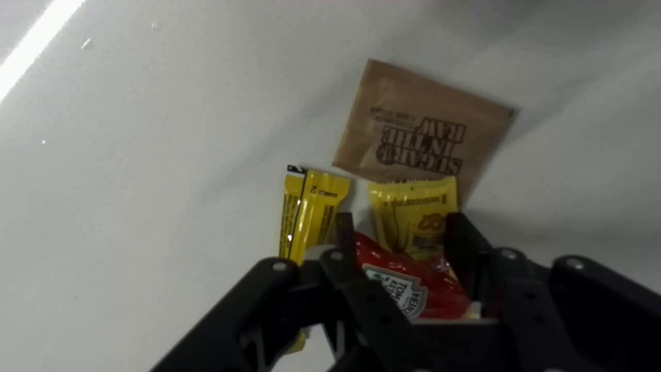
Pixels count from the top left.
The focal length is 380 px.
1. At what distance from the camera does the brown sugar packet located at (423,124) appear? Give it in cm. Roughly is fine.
16
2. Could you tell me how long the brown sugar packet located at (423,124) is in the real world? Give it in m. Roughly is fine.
0.06
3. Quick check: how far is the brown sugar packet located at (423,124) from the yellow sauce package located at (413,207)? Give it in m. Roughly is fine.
0.04
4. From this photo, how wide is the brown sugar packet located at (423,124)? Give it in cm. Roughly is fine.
4
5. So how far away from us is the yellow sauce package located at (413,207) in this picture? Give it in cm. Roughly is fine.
17
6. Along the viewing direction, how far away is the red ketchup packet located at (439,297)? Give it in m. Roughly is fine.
0.18
